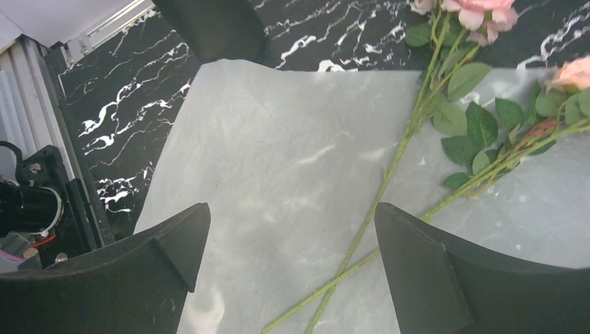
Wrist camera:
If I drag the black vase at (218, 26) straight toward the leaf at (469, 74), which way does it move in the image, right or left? Right
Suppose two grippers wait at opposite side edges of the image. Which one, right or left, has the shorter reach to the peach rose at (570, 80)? Right
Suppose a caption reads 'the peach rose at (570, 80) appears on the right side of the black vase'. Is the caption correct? Yes
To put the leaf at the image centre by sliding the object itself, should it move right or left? Left
